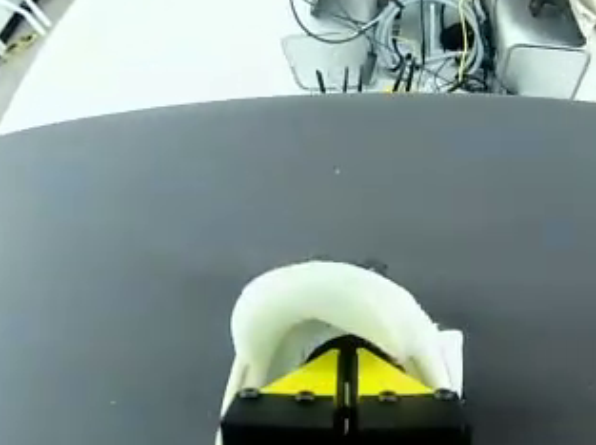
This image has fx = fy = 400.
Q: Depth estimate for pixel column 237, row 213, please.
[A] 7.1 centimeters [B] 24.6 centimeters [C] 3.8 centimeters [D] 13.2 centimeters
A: [B] 24.6 centimeters
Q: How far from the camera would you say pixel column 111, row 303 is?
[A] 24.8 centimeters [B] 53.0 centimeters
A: [A] 24.8 centimeters
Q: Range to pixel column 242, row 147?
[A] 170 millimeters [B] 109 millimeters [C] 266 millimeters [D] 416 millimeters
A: [C] 266 millimeters
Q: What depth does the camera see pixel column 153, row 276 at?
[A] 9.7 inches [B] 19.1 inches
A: [A] 9.7 inches
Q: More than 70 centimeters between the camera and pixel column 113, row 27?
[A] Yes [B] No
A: [A] Yes
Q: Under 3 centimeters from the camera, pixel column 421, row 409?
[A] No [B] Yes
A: [A] No
